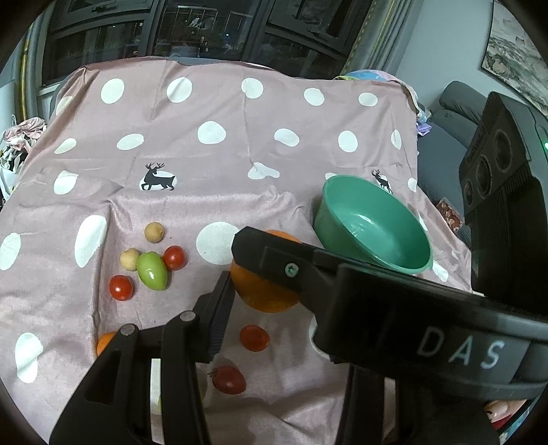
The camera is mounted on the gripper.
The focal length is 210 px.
distant one of pixel (417, 253), the green oval fruit	pixel (417, 253)
distance from camera to the red cherry tomato at (175, 257) (centimetres)	21.2
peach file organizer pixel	Not in view.
dist pixel (357, 69) to pixel (260, 226) (centimetres)	122.9
pixel (214, 368) → pixel (188, 302) length (centimetres)	7.7
